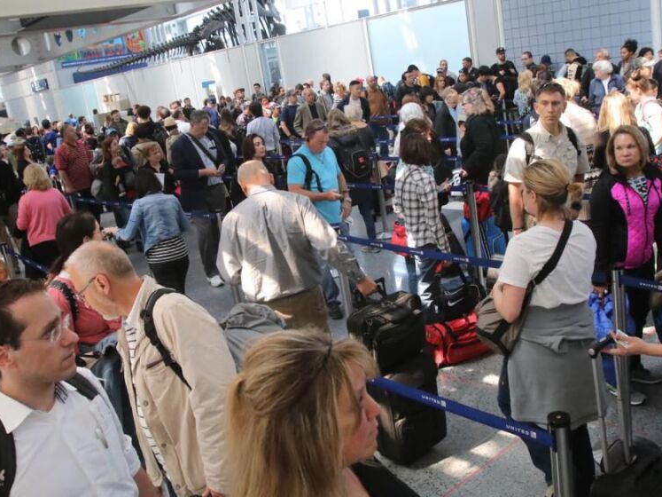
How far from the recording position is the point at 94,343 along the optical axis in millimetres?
3865

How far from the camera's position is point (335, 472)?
4.70 feet

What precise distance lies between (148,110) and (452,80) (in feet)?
23.5

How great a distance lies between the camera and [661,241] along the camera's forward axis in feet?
13.3

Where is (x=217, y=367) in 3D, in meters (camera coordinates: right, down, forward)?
(-0.40, 0.42, 2.50)

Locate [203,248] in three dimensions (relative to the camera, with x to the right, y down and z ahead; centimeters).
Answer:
(-135, 0, 751)

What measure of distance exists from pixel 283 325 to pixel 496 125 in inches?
176

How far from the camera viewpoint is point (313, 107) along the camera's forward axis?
41.1ft

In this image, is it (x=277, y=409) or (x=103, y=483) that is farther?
(x=103, y=483)

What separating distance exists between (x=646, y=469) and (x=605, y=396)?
0.37m

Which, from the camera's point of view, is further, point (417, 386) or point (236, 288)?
point (236, 288)

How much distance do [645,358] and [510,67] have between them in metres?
11.6

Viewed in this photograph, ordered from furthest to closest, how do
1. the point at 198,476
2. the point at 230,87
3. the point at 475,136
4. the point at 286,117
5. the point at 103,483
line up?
the point at 230,87
the point at 286,117
the point at 475,136
the point at 198,476
the point at 103,483

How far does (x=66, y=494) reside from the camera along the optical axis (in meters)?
2.06

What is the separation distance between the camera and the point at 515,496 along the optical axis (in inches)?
135

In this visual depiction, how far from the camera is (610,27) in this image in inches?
611

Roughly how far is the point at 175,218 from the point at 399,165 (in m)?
1.87

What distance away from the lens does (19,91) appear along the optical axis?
135 feet

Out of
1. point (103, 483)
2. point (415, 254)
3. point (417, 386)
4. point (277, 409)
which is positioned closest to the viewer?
point (277, 409)

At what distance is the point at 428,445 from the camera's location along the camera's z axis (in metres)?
3.88

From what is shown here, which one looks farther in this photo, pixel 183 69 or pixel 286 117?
pixel 183 69

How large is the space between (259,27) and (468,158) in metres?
25.3

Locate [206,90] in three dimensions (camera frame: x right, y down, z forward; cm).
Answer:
(-484, -615, 2779)
